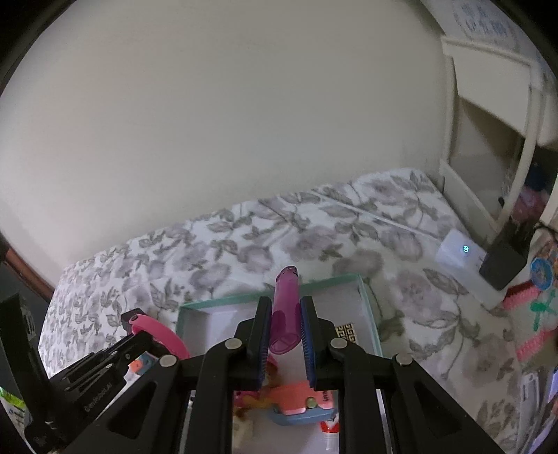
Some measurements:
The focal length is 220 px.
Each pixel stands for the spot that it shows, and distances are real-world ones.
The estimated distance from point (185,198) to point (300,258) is 11 inches.
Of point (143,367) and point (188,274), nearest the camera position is point (143,367).
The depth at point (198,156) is 14 inches.
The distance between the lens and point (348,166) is 15 inches.
